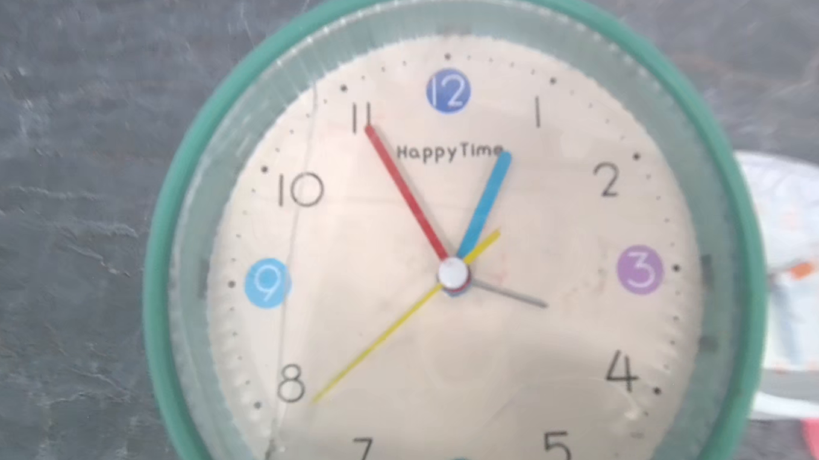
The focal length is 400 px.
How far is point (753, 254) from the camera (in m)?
0.08
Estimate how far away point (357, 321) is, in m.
0.09
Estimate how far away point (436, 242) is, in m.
0.10
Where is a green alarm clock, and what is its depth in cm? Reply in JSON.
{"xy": [457, 283], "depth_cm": 9.1}
